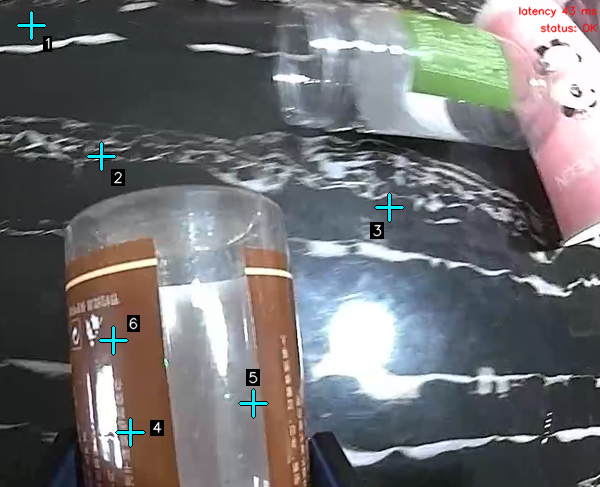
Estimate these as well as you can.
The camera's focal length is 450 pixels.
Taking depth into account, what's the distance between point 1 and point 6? ~19.8cm
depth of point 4 ~8.0cm
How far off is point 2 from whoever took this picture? ~17.8cm
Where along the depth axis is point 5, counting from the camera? ~8.8cm
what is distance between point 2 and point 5 ~13.7cm
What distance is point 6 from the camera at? ~8.4cm
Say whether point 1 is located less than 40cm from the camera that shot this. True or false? true
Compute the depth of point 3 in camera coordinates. ~20.9cm
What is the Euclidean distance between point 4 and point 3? ~15.9cm
